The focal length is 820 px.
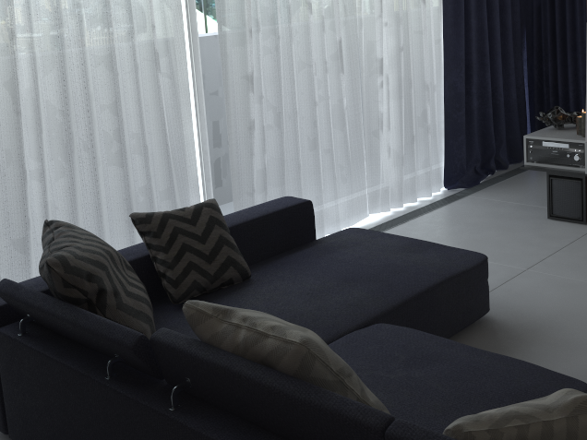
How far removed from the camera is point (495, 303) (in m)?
3.85

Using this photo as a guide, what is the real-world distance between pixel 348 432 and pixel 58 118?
92.4 inches

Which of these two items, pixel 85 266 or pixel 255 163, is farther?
pixel 255 163

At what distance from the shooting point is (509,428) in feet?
5.57

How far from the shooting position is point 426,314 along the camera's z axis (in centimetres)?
330

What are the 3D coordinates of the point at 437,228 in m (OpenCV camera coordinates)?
(0.88, 0.05, 5.02)

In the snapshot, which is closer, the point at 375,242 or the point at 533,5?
the point at 375,242

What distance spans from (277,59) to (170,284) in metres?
1.71

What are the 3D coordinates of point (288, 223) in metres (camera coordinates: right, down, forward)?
(-0.02, 0.02, 3.87)

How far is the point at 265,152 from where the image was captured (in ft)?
14.8

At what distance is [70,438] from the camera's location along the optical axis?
265cm

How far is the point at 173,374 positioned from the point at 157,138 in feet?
6.43

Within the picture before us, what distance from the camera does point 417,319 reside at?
3.26 m

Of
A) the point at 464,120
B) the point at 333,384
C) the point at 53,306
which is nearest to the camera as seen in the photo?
the point at 333,384

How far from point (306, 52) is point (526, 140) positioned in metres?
1.53

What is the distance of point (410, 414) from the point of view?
2.34m

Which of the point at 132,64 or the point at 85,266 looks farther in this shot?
the point at 132,64

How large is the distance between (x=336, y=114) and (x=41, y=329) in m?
2.56

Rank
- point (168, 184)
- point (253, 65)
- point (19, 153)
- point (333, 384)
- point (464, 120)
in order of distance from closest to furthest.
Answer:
point (333, 384)
point (19, 153)
point (168, 184)
point (253, 65)
point (464, 120)

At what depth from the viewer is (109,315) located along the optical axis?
105 inches

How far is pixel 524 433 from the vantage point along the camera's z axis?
5.56ft

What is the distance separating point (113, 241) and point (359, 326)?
5.00 feet

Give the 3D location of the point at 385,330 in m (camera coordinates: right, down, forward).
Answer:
(0.33, 0.39, 2.95)
